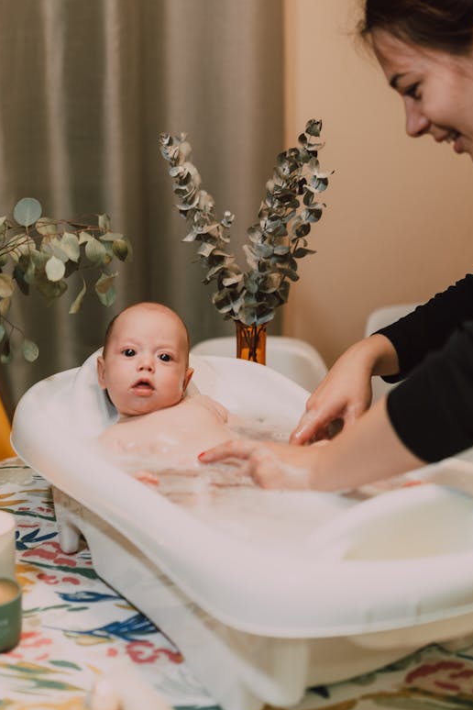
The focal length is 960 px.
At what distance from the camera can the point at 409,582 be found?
2.64ft

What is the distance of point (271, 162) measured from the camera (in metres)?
2.00

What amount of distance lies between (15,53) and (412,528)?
1.21 m

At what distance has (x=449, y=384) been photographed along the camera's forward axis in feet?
2.89

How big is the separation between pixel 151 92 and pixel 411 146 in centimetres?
65

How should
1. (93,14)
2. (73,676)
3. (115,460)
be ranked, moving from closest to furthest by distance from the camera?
(73,676)
(115,460)
(93,14)

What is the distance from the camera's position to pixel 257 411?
4.65 ft

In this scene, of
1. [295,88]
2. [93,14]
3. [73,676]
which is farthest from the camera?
[295,88]

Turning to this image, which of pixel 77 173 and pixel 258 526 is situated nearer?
pixel 258 526

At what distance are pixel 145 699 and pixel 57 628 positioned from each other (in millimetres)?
303

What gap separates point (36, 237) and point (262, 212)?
53 centimetres

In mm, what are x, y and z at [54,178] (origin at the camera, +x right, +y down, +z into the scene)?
(-338, -328, 1756)

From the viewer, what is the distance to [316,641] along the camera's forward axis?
841mm

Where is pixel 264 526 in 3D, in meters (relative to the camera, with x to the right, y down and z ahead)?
(0.03, 0.18, 1.02)

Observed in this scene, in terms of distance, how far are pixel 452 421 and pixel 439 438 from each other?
21mm

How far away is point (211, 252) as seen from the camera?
1.54m

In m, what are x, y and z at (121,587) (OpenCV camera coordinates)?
(-0.13, 0.26, 1.11)

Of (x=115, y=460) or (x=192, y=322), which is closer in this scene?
(x=115, y=460)

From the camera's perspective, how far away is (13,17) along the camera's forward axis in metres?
1.69

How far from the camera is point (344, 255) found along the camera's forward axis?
220 cm

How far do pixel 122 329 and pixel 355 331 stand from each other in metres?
0.93

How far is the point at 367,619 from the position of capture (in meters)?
0.80
